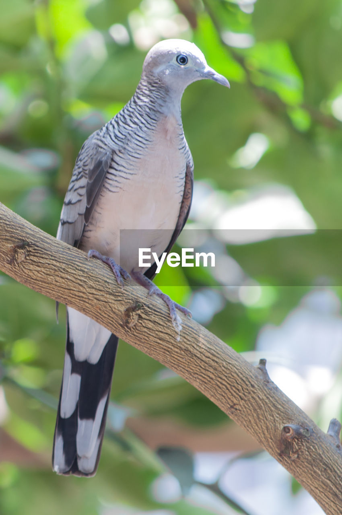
Operator: Given 34 inches, is the bird nearer the camera than that?
Robot: yes
Operator: For this image, is the camera closer to point (300, 1) or not, when compared with point (132, 117)?
Robot: no
Operator: How far is point (170, 202) to the bird near (110, 206) in inches? Roughly is fine. Just the number.
Robot: 1
Operator: how far away is point (23, 20) from the camera in this shot
(Unit: inches) Roughly is fine. Just the number.
Robot: 17
